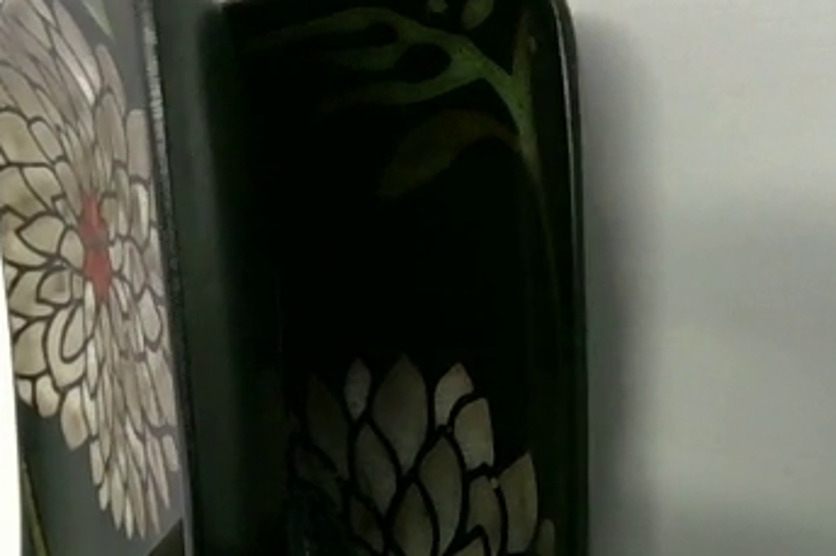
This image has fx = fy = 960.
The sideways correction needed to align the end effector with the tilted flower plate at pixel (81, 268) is 3.9 cm left.
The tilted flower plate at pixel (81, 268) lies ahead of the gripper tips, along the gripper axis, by 6.8 cm.
